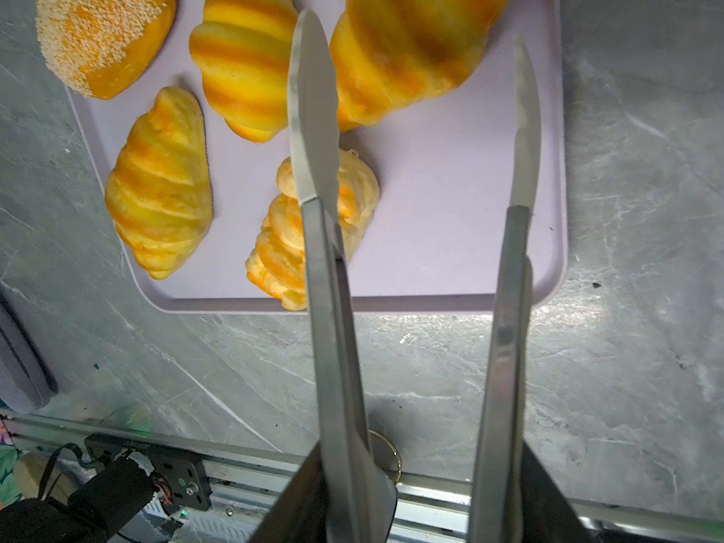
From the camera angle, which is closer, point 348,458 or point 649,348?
point 348,458

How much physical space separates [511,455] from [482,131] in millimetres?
177

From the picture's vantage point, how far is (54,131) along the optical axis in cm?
38.0

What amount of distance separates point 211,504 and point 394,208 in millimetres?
422

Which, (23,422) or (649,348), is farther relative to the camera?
(23,422)

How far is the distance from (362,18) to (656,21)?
5.70 inches

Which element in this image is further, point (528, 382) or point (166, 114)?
point (166, 114)

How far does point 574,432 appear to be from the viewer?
0.770 feet

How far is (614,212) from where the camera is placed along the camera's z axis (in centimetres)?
18.1

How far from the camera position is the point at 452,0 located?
0.15 m

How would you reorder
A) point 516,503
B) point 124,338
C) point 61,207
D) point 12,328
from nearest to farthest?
point 516,503
point 61,207
point 124,338
point 12,328

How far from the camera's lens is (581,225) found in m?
0.19

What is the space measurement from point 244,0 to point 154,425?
0.45 meters

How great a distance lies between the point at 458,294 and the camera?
0.24 metres

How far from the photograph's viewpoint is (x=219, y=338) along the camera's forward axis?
0.37 meters

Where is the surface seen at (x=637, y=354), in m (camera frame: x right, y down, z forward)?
(0.173, 0.049, 0.199)

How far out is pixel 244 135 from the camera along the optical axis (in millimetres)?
253

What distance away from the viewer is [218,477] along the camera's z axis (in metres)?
0.45

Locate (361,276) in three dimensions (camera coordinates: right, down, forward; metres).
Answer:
(0.002, 0.003, 0.272)

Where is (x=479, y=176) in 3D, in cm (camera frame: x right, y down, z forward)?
(7.4, -5.5, 20.8)

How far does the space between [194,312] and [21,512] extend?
258 millimetres

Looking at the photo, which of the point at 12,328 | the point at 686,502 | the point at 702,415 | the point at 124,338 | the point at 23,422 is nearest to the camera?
the point at 702,415

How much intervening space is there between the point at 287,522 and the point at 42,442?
737 millimetres
